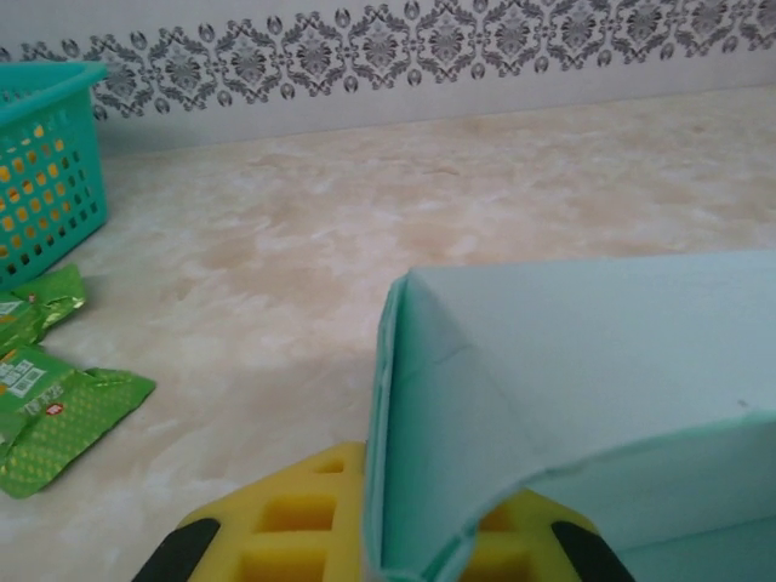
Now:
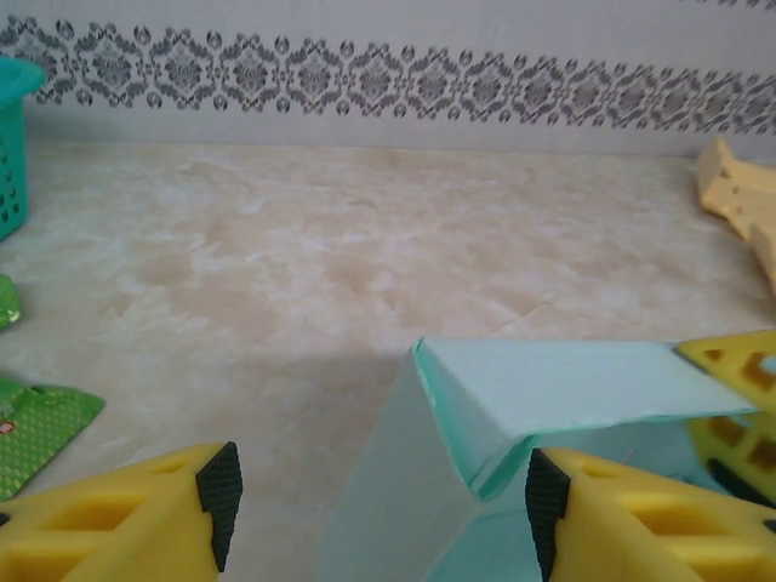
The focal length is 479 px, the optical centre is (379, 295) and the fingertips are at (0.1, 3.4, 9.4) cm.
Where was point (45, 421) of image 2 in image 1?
[94, 403]
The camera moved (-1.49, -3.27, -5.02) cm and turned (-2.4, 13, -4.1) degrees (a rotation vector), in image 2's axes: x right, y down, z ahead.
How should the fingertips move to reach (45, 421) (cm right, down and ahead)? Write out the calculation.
In image 1: (94, 403)
Lens distortion: small
Without the rotation = (94, 403) rotated by (2.4, -13, 4.1) degrees = (-84, 372)
Shift in x = -84 - 45 = -129 px
Pixels from centre = -84 - 379 = -463 px
Depth = (focal length * move right - pixels from centre * move ahead) / shift = (479 * (-1.49) - (-463) * (-5.02)) / (-129) = (-713.71 - 2324.26) / (-129) = -3037.97 / (-129) = 23.6 cm
Right of the camera: about -16.8 cm
Down from the camera: about 6.3 cm
Offset = (right, down, depth) - fingertips = (-16.8, 6.3, 23.6) - (0.1, 3.4, 9.4) = (-16.9, 2.9, 14.2) cm
Between the fingers? no
